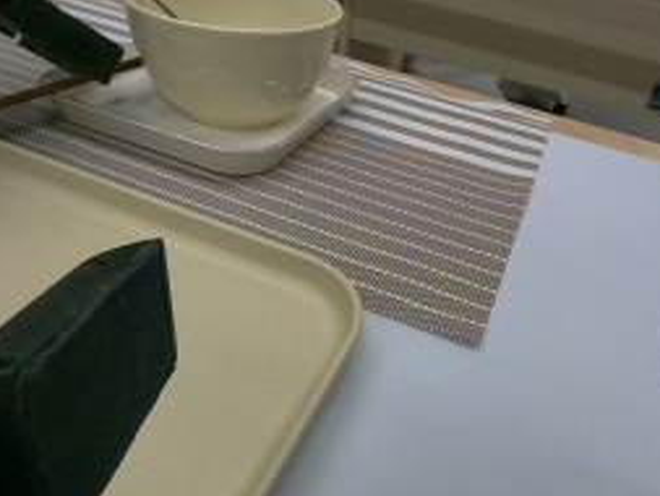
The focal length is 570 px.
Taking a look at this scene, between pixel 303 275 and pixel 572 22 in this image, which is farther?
pixel 572 22

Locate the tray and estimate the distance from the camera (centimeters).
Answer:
(19,254), 22.7 centimeters

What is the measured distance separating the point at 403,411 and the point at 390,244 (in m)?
0.093

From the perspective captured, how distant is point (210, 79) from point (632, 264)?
0.231m

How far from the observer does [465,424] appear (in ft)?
0.607

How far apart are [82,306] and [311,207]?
8.22 inches

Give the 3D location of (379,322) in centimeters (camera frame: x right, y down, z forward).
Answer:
(2.0, 2.9, 21.9)

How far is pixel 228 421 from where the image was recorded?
176 millimetres

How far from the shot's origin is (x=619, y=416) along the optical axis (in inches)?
7.57

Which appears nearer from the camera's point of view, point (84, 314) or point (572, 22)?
point (84, 314)

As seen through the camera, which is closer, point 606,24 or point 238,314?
point 238,314

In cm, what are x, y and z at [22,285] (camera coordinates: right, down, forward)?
(-11.0, 1.3, 21.3)

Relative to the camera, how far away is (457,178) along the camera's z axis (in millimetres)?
319

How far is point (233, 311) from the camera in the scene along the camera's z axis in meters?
0.213

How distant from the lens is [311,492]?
163 mm

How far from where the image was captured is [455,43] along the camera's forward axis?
4.579 feet

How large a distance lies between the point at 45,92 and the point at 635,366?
318 mm

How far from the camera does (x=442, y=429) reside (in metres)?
0.183
